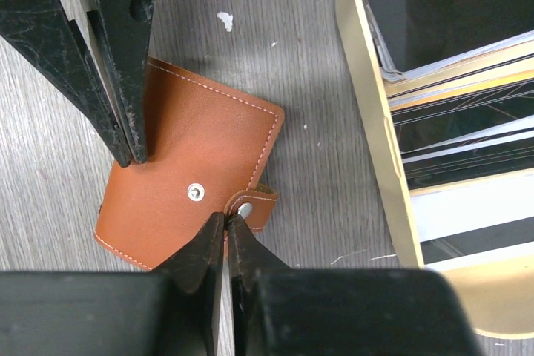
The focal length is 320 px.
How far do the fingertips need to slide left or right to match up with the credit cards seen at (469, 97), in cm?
It comes to 10.3 cm to the right.
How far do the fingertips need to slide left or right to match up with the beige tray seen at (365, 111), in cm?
It comes to 6.4 cm to the right.
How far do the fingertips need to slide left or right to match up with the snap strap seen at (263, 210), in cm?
It comes to 1.9 cm to the right.
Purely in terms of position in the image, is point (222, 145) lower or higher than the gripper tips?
In the image, point (222, 145) appears higher than the gripper tips.
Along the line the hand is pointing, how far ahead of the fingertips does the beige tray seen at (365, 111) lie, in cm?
3.5 cm in the pointing direction.
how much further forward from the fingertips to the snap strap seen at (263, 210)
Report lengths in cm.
0.9 cm along the approach axis.
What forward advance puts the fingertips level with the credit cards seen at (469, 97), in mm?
Close to 30 mm.
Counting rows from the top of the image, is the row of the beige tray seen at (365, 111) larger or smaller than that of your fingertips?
The row number is smaller for the beige tray seen at (365, 111).
